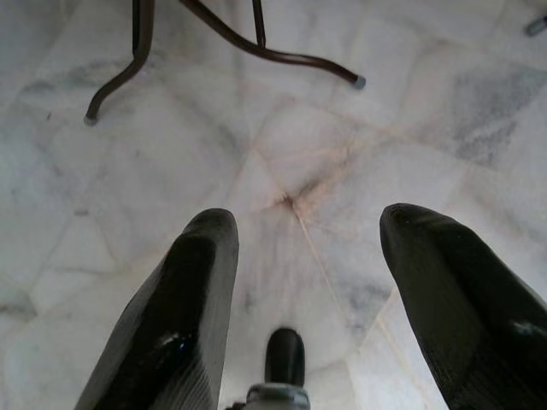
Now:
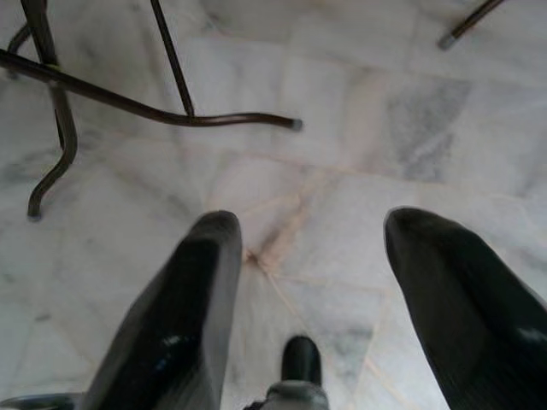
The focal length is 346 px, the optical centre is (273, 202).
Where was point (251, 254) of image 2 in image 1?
[287, 197]
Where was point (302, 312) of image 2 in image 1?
[325, 259]
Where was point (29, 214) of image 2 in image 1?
[87, 116]
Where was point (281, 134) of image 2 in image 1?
[342, 89]
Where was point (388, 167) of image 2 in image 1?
[442, 142]
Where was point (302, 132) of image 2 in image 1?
[363, 91]
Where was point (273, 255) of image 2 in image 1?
[309, 202]
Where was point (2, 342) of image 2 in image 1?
[44, 227]
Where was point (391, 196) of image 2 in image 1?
[439, 170]
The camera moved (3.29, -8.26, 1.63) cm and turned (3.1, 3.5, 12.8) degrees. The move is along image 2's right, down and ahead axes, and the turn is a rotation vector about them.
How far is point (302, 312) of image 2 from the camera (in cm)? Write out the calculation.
Same point in image 1: (325, 259)
Lens distortion: small
Without the rotation = (325, 259) rotated by (-3.1, -3.5, -12.8) degrees = (318, 267)
Parallax in y = 267 - 312 = -45 px
Pixels from centre = 267 - 202 = 65 px
Depth = (focal length * move down - pixels from centre * move ahead) / parallax = (346 * (-8.26) - 65 * 1.63) / (-45) = (-2857.96 - 105.95) / (-45) = -2963.91 / (-45) = 65.9 cm
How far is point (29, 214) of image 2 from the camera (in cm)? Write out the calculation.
Same point in image 1: (87, 116)
Lens distortion: small
Without the rotation = (87, 116) rotated by (-3.1, -3.5, -12.8) degrees = (48, 179)
Parallax in y = 179 - 214 = -35 px
Pixels from centre = 179 - 202 = -23 px
Depth = (focal length * move down - pixels from centre * move ahead) / parallax = (346 * (-8.26) - (-23) * 1.63) / (-35) = (-2857.96 - (-37.49)) / (-35) = -2820.47 / (-35) = 80.6 cm
